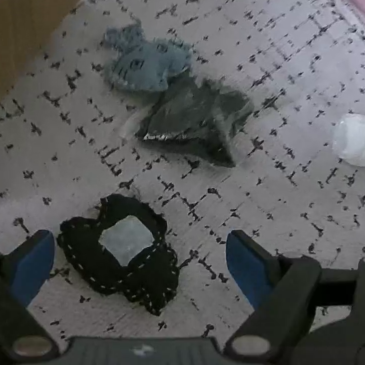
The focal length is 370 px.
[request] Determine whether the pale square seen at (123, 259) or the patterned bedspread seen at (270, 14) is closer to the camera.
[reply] the pale square
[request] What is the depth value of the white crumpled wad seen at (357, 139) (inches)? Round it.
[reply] 11 in
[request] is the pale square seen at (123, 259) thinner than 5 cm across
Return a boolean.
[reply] true
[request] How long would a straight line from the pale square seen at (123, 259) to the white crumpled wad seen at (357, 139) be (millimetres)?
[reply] 219 mm
